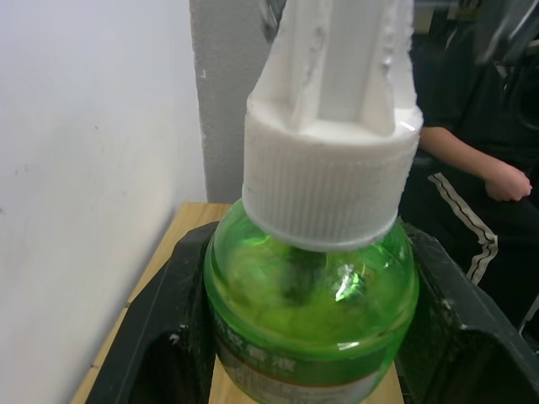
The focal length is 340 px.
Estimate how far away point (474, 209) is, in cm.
82.6
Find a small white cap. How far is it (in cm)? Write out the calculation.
Pixel: (333, 119)
Edge pixels: (246, 120), (419, 127)
Apparent size = √((419 − 246)² + (127 − 120)²) = 173 px
Physical size ≈ 2.9 cm
Depth = focal length × physical size / apparent size = 340 × 2.9 / 173 = 5.7 cm
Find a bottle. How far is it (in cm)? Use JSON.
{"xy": [312, 277], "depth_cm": 5.8}
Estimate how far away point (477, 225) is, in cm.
82.2
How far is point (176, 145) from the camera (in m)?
0.547
